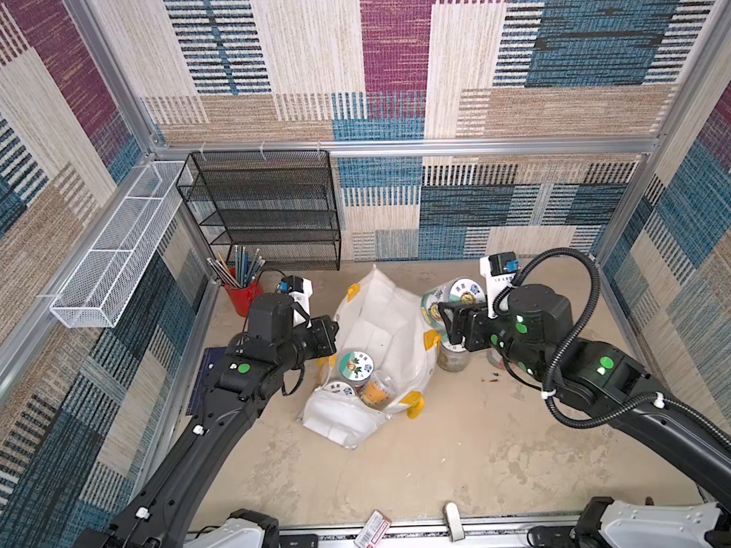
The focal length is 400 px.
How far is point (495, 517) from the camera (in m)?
0.82
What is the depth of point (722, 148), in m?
0.80
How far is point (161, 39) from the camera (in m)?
0.78
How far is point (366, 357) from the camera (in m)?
0.92
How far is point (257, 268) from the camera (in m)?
1.04
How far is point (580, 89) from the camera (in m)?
0.88
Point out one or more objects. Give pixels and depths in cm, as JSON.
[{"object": "white clip on rail", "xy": [454, 524], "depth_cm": 76.0}, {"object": "pens in cup", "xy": [240, 272], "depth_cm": 106.4}, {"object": "red white card", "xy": [372, 532], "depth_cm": 76.9}, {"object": "black mesh shelf rack", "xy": [278, 209], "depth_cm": 111.5}]
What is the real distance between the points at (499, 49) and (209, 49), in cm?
57.7
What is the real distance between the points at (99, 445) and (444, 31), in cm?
104.4
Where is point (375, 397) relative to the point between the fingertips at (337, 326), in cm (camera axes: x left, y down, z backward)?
-7.0, 15.5, -7.9
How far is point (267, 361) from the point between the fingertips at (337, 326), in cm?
21.9
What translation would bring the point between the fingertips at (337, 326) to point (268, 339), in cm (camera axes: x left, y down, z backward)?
6.8, 0.5, 21.4
